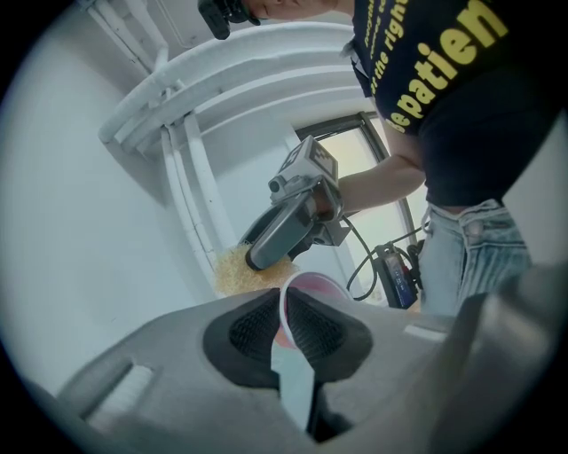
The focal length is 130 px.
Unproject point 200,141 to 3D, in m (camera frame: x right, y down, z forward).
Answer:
(-0.505, -0.500, 0.655)

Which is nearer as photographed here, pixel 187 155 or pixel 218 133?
pixel 187 155

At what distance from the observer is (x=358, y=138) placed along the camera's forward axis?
3.858ft

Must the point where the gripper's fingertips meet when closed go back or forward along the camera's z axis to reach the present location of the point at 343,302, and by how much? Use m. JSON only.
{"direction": "back", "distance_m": 0.036}

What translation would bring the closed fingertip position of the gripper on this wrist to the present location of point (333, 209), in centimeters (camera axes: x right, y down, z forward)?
(5.6, -7.2, 5.5)

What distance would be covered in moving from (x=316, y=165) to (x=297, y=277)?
0.131 m

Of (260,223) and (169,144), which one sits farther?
(169,144)

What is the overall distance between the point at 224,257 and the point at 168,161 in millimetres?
927

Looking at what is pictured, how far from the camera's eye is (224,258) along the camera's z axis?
0.108 metres

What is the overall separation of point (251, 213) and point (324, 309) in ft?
2.825

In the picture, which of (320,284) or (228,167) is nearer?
(320,284)

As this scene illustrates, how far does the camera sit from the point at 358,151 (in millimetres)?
1184

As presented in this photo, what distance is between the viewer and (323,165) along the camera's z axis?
164 millimetres

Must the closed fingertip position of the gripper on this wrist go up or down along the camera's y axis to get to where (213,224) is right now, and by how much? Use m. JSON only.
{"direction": "up", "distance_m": 0.048}

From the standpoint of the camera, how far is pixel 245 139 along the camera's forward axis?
0.860 m

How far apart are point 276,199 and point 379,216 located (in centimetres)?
143.7

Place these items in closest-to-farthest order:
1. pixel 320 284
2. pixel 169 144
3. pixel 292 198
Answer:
1. pixel 320 284
2. pixel 292 198
3. pixel 169 144

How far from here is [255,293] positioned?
0.095m

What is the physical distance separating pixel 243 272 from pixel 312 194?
11.8 centimetres

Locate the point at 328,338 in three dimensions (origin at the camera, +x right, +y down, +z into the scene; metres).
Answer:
(0.026, 0.067, 0.062)

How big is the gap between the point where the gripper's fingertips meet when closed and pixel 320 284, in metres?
0.034

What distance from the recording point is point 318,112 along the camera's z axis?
3.069ft

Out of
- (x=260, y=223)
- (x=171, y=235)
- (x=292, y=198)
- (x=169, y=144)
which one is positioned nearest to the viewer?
(x=292, y=198)

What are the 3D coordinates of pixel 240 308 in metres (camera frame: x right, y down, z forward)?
(-0.027, 0.051, 0.071)

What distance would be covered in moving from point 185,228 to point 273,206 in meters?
0.692

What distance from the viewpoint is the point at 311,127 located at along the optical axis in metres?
1.114

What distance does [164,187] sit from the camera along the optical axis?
0.840m
